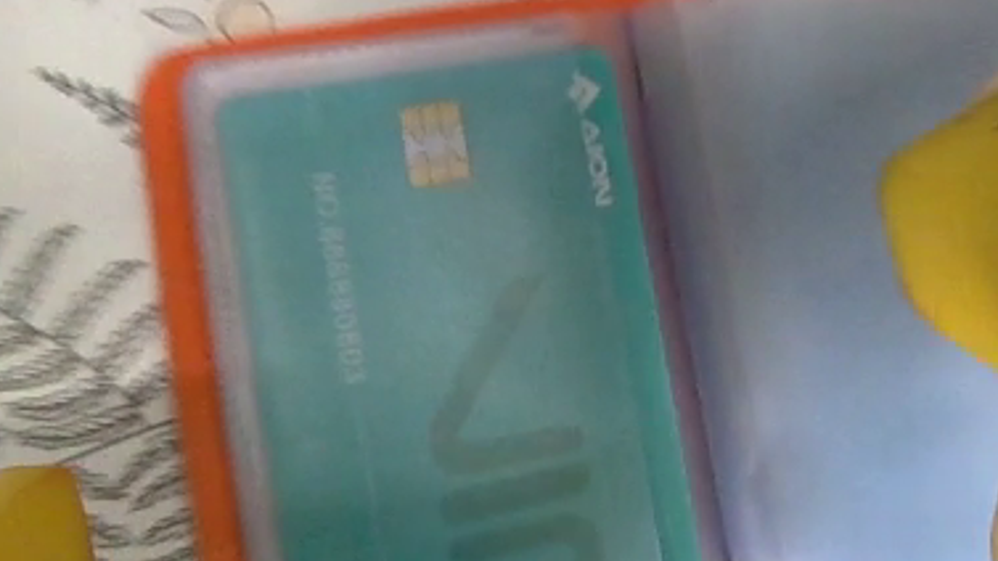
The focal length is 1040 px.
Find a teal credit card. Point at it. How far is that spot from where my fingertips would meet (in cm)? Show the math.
Where the fingertips would meet: pixel (539, 508), depth ~ 9.4 cm
Teal credit card: pixel (477, 488), depth ~ 13.3 cm
Ahead = object depth - fingertip depth = 13.3 - 9.4 = 3.9 cm
Right of the fingertips ~ -0.7 cm
Down from the fingertips ~ 1.2 cm
Distance = sqrt(ahead**2 + right**2 + down**2) = sqrt(3.9**2 + (-0.7)**2 + 1.2**2) = 4.1 cm
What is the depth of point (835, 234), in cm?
14.5
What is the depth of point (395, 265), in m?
0.135
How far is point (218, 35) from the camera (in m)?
0.146
